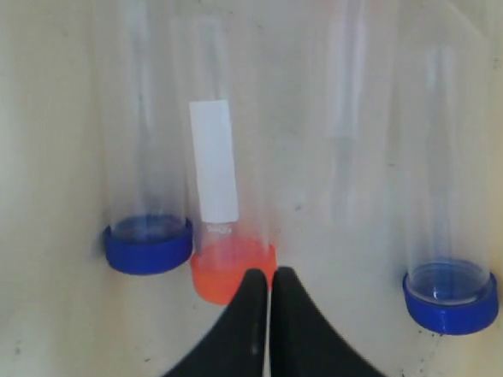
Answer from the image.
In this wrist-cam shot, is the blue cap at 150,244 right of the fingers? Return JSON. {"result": false}
